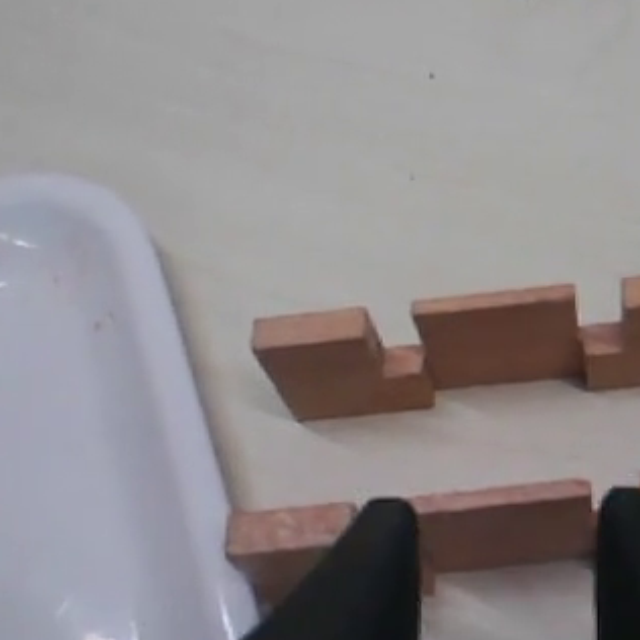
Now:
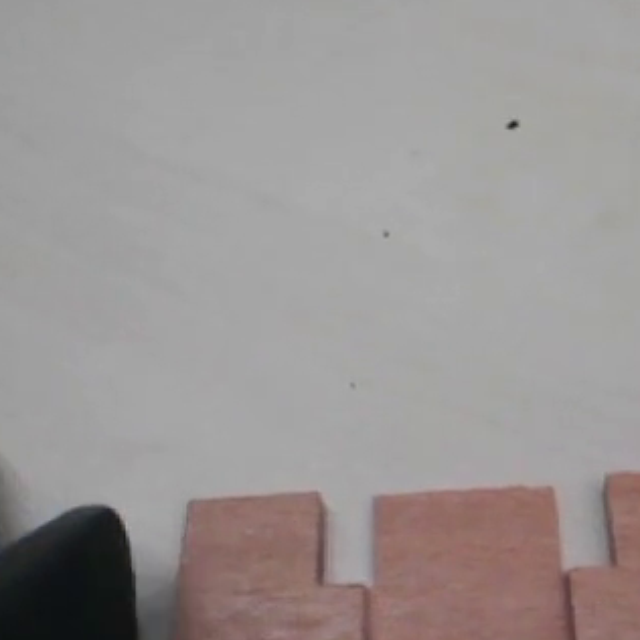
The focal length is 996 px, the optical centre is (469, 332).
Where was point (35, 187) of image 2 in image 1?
[166, 72]
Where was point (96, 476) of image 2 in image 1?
[229, 249]
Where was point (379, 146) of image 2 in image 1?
[420, 18]
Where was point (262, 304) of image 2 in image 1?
[339, 131]
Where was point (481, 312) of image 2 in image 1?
[504, 120]
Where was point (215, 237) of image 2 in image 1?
[301, 91]
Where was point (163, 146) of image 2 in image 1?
[257, 36]
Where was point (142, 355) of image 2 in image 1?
[255, 171]
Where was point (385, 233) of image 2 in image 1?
[429, 76]
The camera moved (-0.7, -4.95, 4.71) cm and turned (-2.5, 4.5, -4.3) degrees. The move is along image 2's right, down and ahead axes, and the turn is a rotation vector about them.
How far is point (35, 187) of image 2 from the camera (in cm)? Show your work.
Match in image 1: (166, 72)
Lens distortion: small
Without the rotation = (166, 72) rotated by (2.5, -4.5, 4.3) degrees = (97, -9)
Disparity in y = -9 − 187 = -196 px
Pixels from centre = -9 − 332 = -341 px
Depth = (focal length × move down − pixels from centre × move ahead) / disparity = (996 × (-4.95) − (-341) × 4.71) / (-196) = (-4930.2 − (-1606.11)) / (-196) = -3324.09 / (-196) = 17.0 cm
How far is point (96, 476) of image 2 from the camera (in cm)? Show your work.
Match in image 1: (229, 249)
Lens distortion: small
Without the rotation = (229, 249) rotated by (2.5, -4.5, 4.3) degrees = (152, 181)
Disparity in y = 181 − 476 = -295 px
Pixels from centre = 181 − 332 = -151 px
Depth = (focal length × move down − pixels from centre × move ahead) / disparity = (996 × (-4.95) − (-151) × 4.71) / (-295) = (-4930.2 − (-711.21)) / (-295) = -4218.99 / (-295) = 14.3 cm
